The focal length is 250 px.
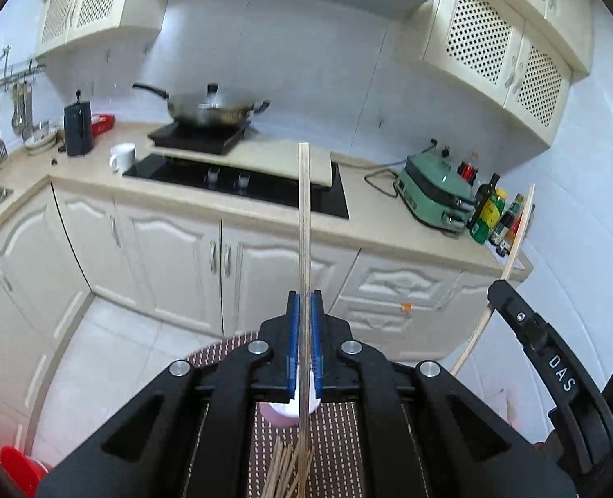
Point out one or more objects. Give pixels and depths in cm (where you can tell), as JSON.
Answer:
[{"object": "cream kitchen counter", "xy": [262, 212], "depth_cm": 65.0}, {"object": "white mug", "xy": [123, 157], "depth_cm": 62.3}, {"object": "red bucket", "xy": [17, 469]}, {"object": "wok", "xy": [209, 106], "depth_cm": 61.8}, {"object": "cup", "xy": [281, 416], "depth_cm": 29.2}]

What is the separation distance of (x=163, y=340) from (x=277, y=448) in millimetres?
969

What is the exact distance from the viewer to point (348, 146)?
1053mm

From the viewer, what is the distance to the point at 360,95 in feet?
2.953

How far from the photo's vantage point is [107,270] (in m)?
0.847

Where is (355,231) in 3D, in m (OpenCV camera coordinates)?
(0.136, -0.048, 0.684)

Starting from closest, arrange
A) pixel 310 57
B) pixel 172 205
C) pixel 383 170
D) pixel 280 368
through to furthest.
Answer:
pixel 280 368 < pixel 172 205 < pixel 310 57 < pixel 383 170

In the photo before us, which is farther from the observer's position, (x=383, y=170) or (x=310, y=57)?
(x=383, y=170)

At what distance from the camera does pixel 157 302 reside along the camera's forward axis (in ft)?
3.124

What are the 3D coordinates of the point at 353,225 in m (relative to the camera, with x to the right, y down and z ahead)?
(0.131, -0.065, 0.700)

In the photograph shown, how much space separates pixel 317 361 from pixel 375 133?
1.115 meters

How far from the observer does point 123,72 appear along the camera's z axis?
2.529 ft

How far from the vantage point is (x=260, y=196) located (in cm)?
70.4

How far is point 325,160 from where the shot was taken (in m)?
0.833

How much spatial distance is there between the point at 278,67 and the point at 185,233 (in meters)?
0.753

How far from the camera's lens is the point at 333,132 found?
1.015m

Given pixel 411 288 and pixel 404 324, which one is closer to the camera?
pixel 411 288

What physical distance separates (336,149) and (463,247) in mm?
679
